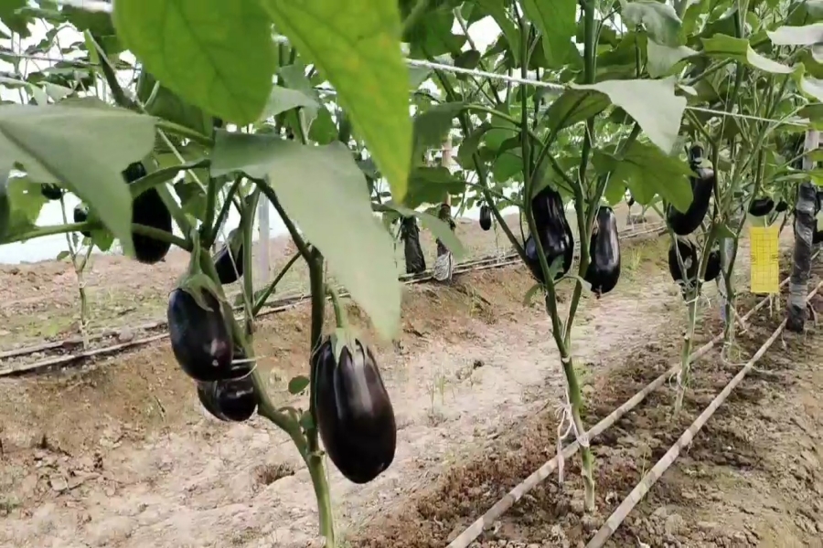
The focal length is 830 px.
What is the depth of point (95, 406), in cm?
270.9
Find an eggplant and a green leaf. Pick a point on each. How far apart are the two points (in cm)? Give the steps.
Eggplant: at (353, 411), depth ≈ 113.7 cm
Green leaf: at (325, 213), depth ≈ 69.4 cm
Difference across the image ≈ 23.9 cm
Depth difference = 113.7 - 69.4 = 44.3 cm
Straight-line distance = sqrt(difference across the image^2 + depth difference^2) = sqrt(23.9^2 + 44.3^2) = 50.3 cm
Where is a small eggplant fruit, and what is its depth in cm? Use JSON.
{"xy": [603, 253], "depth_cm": 171.5}
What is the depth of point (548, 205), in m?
1.588
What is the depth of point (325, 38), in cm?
58.1
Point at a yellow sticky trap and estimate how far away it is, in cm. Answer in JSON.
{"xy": [764, 259], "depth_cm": 257.1}
